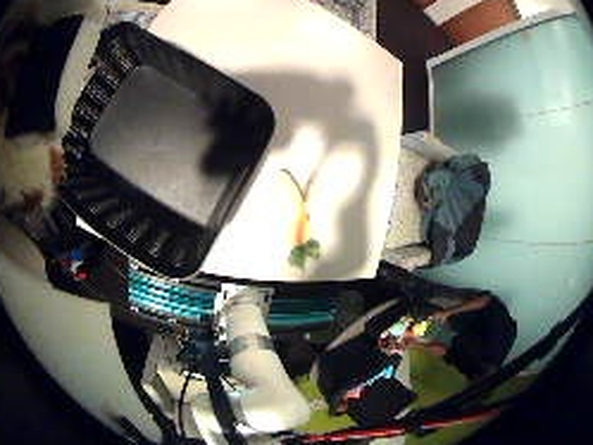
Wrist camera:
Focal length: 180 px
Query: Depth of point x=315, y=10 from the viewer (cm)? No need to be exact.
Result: Roughly 28 cm.
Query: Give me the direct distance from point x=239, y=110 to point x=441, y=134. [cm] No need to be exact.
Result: Roughly 248 cm.
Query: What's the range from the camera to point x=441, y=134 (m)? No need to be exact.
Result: Roughly 1.63 m.
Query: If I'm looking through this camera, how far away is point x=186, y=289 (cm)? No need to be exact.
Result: Roughly 42 cm.
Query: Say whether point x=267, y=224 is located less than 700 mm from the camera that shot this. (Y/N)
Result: Y.
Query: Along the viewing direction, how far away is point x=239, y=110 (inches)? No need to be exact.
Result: Roughly 10 in.
